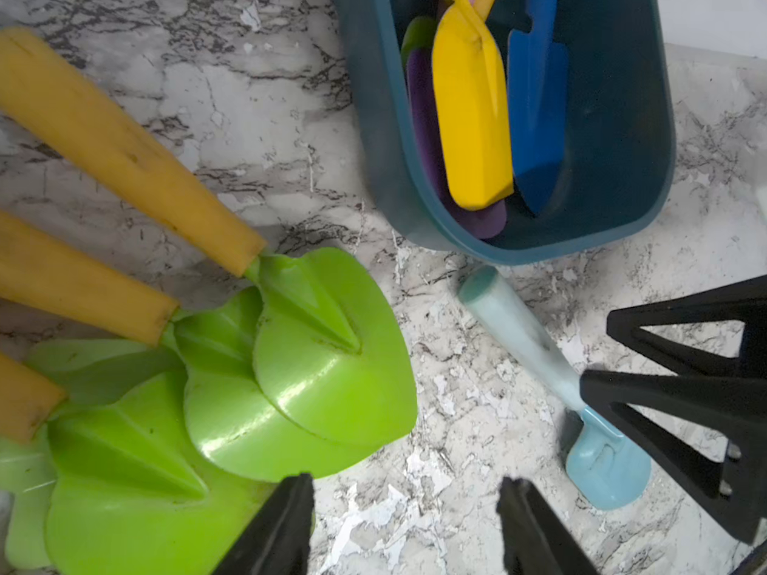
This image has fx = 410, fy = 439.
Query: Imagine looking back at the camera from the far side of the scene. Would the yellow shovel at [466, 55] be on your right or left compared to the pale blue shovel at [607, 465]?
Result: right
Query: Viewed from the camera, which direction does the yellow shovel at [466, 55] move if it trades places with the pale blue shovel at [607, 465]: left or right?
Result: right
